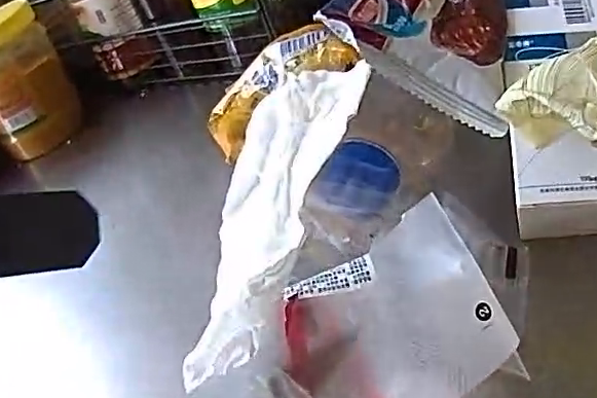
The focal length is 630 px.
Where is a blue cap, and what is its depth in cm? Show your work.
Position in the image: (358, 179)
Edges: (341, 211), (380, 146)
Size in pixels = √((380 - 341)² + (211 - 146)²) = 76 px
True size ≈ 3.0 cm
Depth = focal length · true size / size in pixels = 630 · 3.0 / 76 = 24.9 cm
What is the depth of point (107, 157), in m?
0.39
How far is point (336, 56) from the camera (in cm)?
26.3
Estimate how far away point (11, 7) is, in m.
0.37
